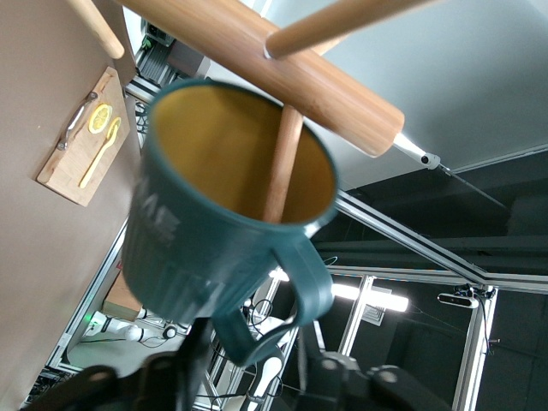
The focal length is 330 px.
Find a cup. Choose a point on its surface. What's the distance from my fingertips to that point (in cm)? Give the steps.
Where the fingertips would meet: pixel (255, 334), depth ≈ 16.4 cm
Cup: pixel (200, 250), depth ≈ 12.1 cm
Ahead = object depth - fingertip depth = 12.1 - 16.4 = -4.3 cm
Right of the fingertips ≈ -1.7 cm
Down from the fingertips ≈ -4.7 cm
Straight-line distance = √(ahead² + right² + down²) = √((-4.3)² + (-1.7)² + (-4.7)²) = 6.6 cm
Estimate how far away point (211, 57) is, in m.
0.144
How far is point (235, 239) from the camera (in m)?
0.117
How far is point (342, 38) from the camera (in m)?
0.122
